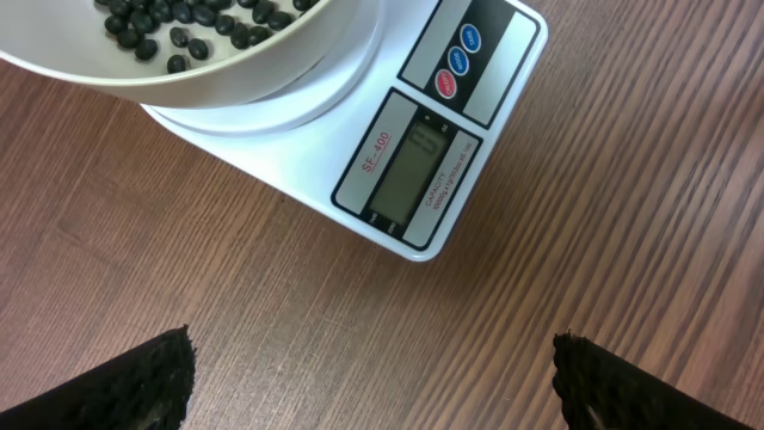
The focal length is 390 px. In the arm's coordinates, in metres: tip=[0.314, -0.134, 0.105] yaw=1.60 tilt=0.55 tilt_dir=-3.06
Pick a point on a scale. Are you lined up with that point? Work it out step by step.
Scale: pixel (370, 139)
Going straight down, the gripper lands at: (387, 298)
Error right in the image ≈ -0.009 m
Error up in the image ≈ 0.082 m
Image right, in the arm's axes = (cos(yaw), sin(yaw)) = (cos(1.60), sin(1.60)) = (-0.029, 1.000)
Image up, in the arm's axes = (-sin(yaw), cos(yaw)) = (-1.000, -0.029)
Move = error right × image right + error up × image up = -0.009 × (-0.029, 1.000) + 0.082 × (-1.000, -0.029) = (-0.082, -0.011) m
Goal = tip + move = (0.314, -0.134) + (-0.082, -0.011) = (0.232, -0.145) m
Length of the move = √((-0.082)² + (-0.011)²) = 0.083 m
Lined up (within 0.02 m)? 0.083 ≥ 0.02, so no
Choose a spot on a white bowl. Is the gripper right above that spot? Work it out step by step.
White bowl: pixel (56, 42)
Going straight down, the gripper lands at: (387, 298)
Error right in the image ≈ -0.128 m
Error up in the image ≈ 0.105 m
Image right, in the arm's axes = (cos(yaw), sin(yaw)) = (cos(1.60), sin(1.60)) = (-0.029, 1.000)
Image up, in the arm's axes = (-sin(yaw), cos(yaw)) = (-1.000, -0.029)
Move = error right × image right + error up × image up = -0.128 × (-0.029, 1.000) + 0.105 × (-1.000, -0.029) = (-0.101, -0.131) m
Goal = tip + move = (0.314, -0.134) + (-0.101, -0.131) = (0.213, -0.265) m
Length of the move = √((-0.101)² + (-0.131)²) = 0.165 m
Lined up (within 0.02 m)? 0.165 ≥ 0.02, so no
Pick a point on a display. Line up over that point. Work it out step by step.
Display: pixel (396, 198)
Going straight down, the gripper lands at: (387, 298)
Error right in the image ≈ 0.005 m
Error up in the image ≈ 0.053 m
Image right, in the arm's axes = (cos(yaw), sin(yaw)) = (cos(1.60), sin(1.60)) = (-0.029, 1.000)
Image up, in the arm's axes = (-sin(yaw), cos(yaw)) = (-1.000, -0.029)
Move = error right × image right + error up × image up = 0.005 × (-0.029, 1.000) + 0.053 × (-1.000, -0.029) = (-0.053, 0.003) m
Goal = tip + move = (0.314, -0.134) + (-0.053, 0.003) = (0.261, -0.131) m
Length of the move = √((-0.053)² + 0.003²) = 0.053 m
Lined up before moving (within 0.02 m)? 0.053 ≥ 0.02, so no
